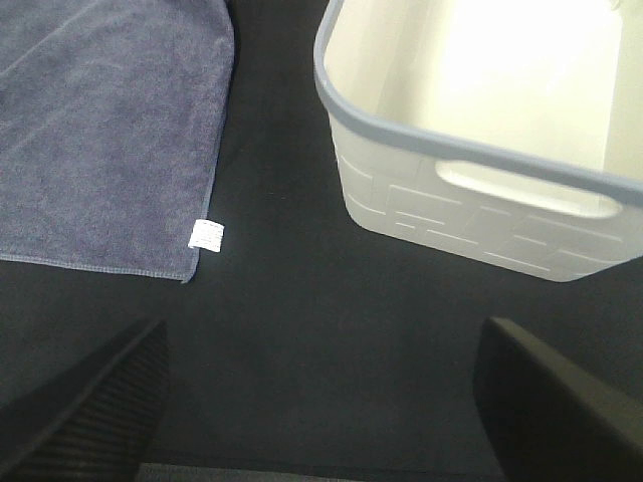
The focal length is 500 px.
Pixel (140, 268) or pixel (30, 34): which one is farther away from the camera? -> pixel (30, 34)
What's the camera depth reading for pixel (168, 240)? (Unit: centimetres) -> 45.9
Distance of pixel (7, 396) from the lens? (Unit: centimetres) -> 41.8
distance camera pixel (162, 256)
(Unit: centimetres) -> 45.4
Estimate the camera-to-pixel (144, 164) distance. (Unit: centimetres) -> 48.7
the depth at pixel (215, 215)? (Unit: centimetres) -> 46.6
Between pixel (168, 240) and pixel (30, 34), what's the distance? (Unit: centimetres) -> 29.3
